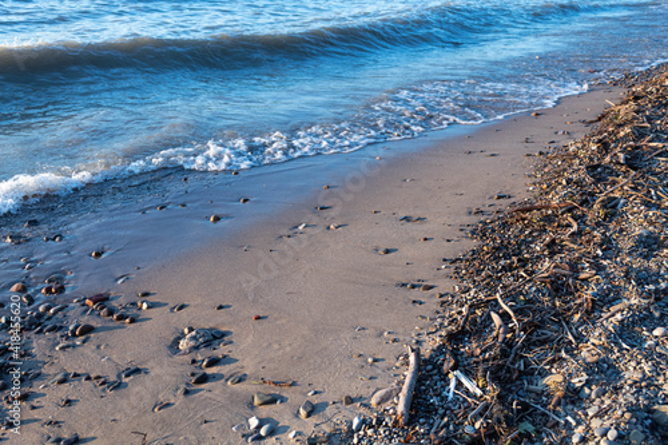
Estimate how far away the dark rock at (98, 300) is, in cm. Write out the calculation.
Edges: (85, 303), (108, 294)
Physical size ≈ 18.7 cm
Size in the image = √((108 - 85)² + (303 - 294)²) = 25 px
Focal length ≈ 460 px
Depth = focal length · physical size / size in the image = 460 · 18.7 / 25 = 344.1 cm
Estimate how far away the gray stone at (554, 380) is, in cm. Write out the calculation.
Edges: (544, 383), (563, 375)
Physical size ≈ 9.9 cm
Size in the image = √((563 - 544)² + (383 - 375)²) = 21 px
Depth = focal length · physical size / size in the image = 460 · 9.9 / 21 = 216.9 cm
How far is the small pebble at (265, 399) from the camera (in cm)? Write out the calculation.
Edges: (253, 401), (278, 397)
Physical size ≈ 13.7 cm
Size in the image = √((278 - 253)² + (401 - 397)²) = 25 px
Depth = focal length · physical size / size in the image = 460 · 13.7 / 25 = 252.1 cm
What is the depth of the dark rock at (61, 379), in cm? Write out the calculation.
Edges: (51, 381), (69, 376)
Physical size ≈ 11.0 cm
Size in the image = √((69 - 51)² + (381 - 376)²) = 19 px
Depth = focal length · physical size / size in the image = 460 · 11.0 / 19 = 266.3 cm
